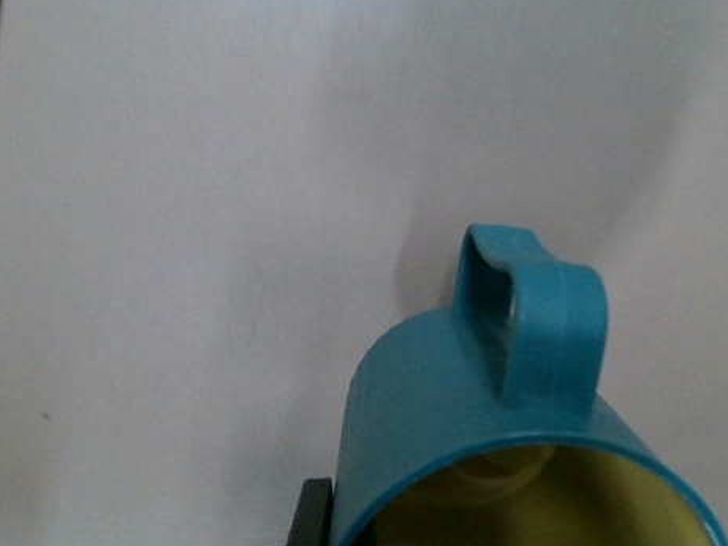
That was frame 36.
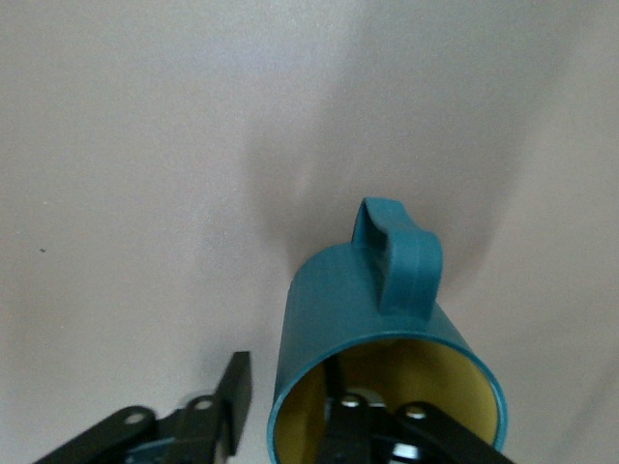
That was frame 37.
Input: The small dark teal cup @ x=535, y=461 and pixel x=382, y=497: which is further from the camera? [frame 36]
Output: The small dark teal cup @ x=535, y=461
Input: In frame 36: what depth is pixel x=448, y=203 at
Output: Around 0.247m
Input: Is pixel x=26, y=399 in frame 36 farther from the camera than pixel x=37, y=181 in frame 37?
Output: Yes
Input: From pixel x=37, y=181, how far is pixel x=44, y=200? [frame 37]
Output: Around 0.010m
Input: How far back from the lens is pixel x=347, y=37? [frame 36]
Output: Around 0.229m
